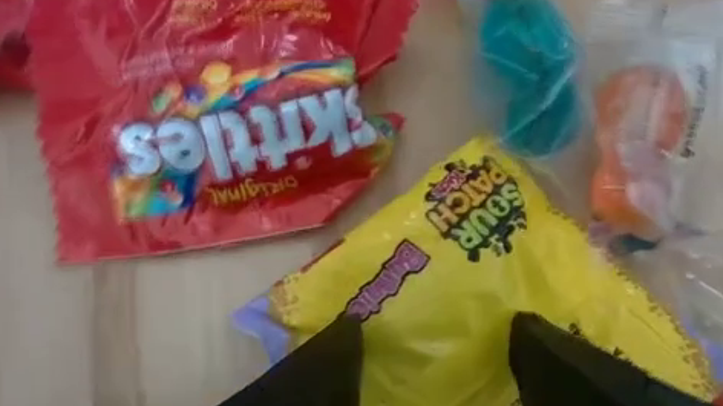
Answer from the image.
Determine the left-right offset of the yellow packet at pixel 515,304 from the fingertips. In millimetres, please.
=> Right by 14mm.
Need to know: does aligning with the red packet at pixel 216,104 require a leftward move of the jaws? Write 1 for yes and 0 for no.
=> 1
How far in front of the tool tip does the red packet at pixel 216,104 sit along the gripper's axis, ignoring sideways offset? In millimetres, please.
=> 6mm.
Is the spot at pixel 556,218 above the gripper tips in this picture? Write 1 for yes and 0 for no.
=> 1.
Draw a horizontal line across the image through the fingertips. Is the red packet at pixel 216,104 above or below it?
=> Above.
